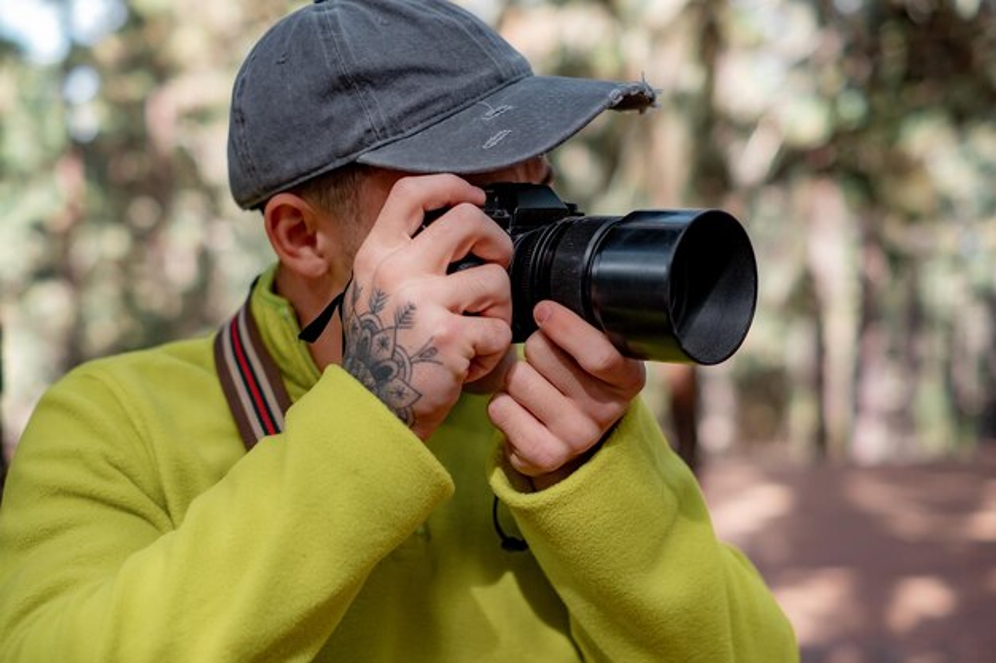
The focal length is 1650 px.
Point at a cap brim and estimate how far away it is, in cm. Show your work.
Position in the image: (509, 124)
Endpoints: (357, 159), (653, 89)
Size in pixels = sqrt((653 - 357)^2 + (159 - 89)^2) = 304 px
Actual size ≈ 18.2 cm
Depth = focal length * actual size / size in pixels = 1650 * 18.2 / 304 = 98.8 cm
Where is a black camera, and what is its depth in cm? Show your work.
Position in the image: (630, 274)
Endpoints: (484, 210), (754, 306)
Size in pixels = sqrt((754 - 484)^2 + (306 - 210)^2) = 287 px
Actual size ≈ 15.4 cm
Depth = focal length * actual size / size in pixels = 1650 * 15.4 / 287 = 88.5 cm
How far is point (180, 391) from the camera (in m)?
1.036
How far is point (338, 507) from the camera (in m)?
0.854
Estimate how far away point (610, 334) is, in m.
0.884
